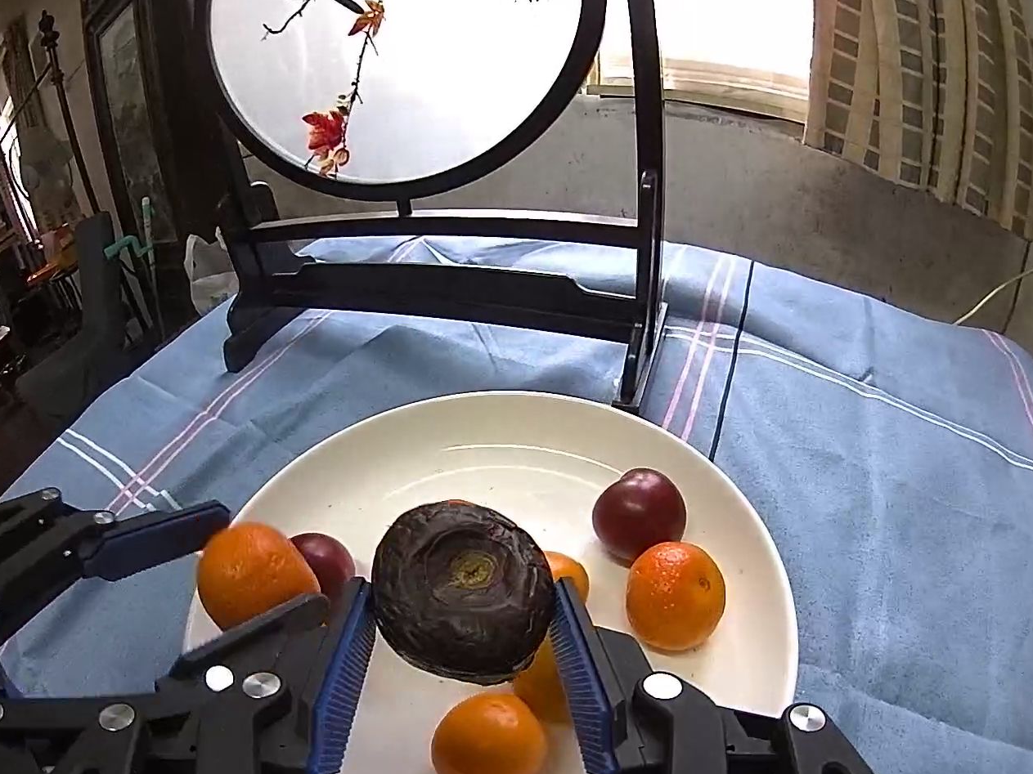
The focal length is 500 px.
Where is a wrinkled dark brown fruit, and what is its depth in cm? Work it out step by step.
Location: (462, 594)
Edge pixels: (373, 562), (551, 621)
Apparent size = √((551 − 373)² + (621 − 562)²) = 188 px
True size ≈ 4.4 cm
Distance = focal length × true size ÷ apparent size = 500 × 4.4 ÷ 188 = 11.7 cm
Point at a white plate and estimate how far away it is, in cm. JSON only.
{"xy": [503, 447], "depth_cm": 27.2}
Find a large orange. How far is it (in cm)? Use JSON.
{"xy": [253, 574], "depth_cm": 14.1}
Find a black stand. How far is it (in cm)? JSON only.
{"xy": [397, 46], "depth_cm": 23.3}
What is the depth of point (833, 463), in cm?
24.5
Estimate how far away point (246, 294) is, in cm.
41.2
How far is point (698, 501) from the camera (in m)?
0.216
